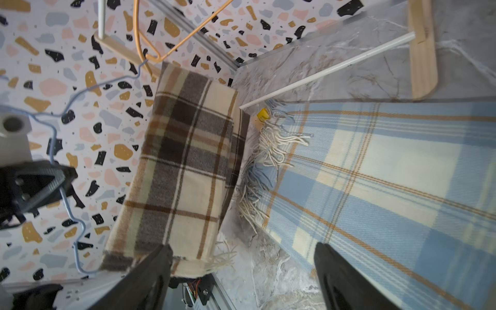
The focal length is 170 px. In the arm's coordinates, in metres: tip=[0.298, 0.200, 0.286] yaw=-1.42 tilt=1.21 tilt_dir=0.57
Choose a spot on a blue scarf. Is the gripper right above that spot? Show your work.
Blue scarf: pixel (376, 188)
Where the gripper would land: (379, 265)
Error right in the image ≈ 0.030 m
Error up in the image ≈ 0.097 m
Image right, in the arm's axes = (cos(yaw), sin(yaw)) = (cos(-1.42), sin(-1.42)) = (0.150, -0.989)
Image up, in the arm's axes = (-sin(yaw), cos(yaw)) = (0.989, 0.150)
Move = error right · image right + error up · image up = 0.030 · (0.150, -0.989) + 0.097 · (0.989, 0.150) = (0.100, -0.015) m
Goal = tip + move = (0.298, 0.200) + (0.100, -0.015) = (0.398, 0.185) m
Distance to move = √(0.100² + (-0.015)²) = 0.101 m
Lined up (within 0.02 m)? 0.101 ≥ 0.02, so no
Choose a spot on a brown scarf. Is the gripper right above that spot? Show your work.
Brown scarf: pixel (185, 166)
Where the gripper would land: (379, 265)
Error right in the image ≈ -0.220 m
Error up in the image ≈ 0.153 m
Image right, in the arm's axes = (cos(yaw), sin(yaw)) = (cos(-1.42), sin(-1.42)) = (0.150, -0.989)
Image up, in the arm's axes = (-sin(yaw), cos(yaw)) = (0.989, 0.150)
Move = error right · image right + error up · image up = -0.220 · (0.150, -0.989) + 0.153 · (0.989, 0.150) = (0.118, 0.241) m
Goal = tip + move = (0.298, 0.200) + (0.118, 0.241) = (0.416, 0.441) m
Distance to move = √(0.118² + 0.241²) = 0.268 m
Lined up (within 0.02 m)? 0.268 ≥ 0.02, so no
